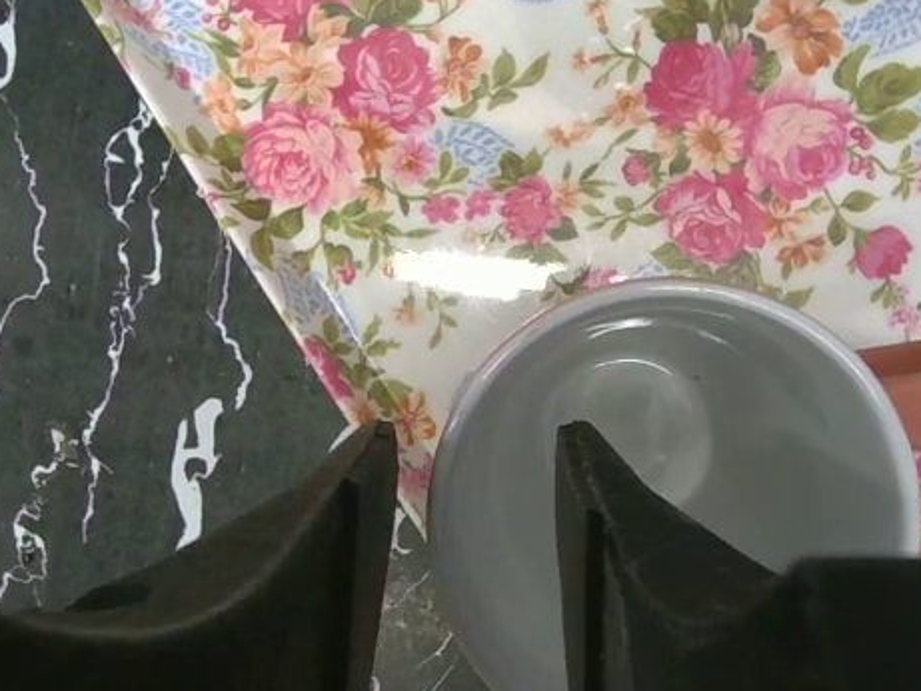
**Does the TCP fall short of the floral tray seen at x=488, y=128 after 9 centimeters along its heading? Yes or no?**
yes

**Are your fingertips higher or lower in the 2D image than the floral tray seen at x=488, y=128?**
lower

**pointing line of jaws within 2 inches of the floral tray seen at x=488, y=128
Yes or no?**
yes

